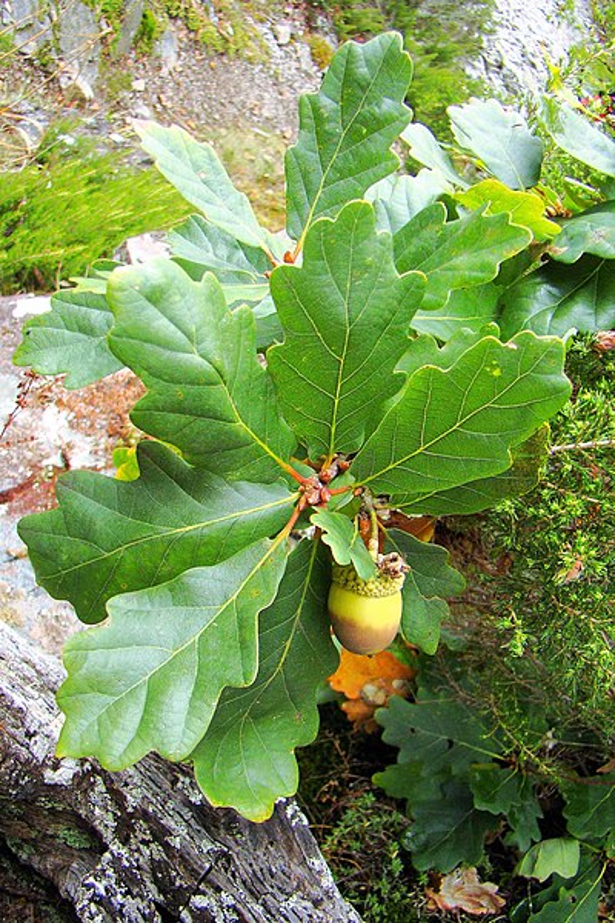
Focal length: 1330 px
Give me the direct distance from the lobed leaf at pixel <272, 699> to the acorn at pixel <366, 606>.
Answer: About 0.042m.
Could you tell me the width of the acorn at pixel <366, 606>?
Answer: About 0.019m.
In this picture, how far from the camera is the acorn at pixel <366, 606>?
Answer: About 0.347m.
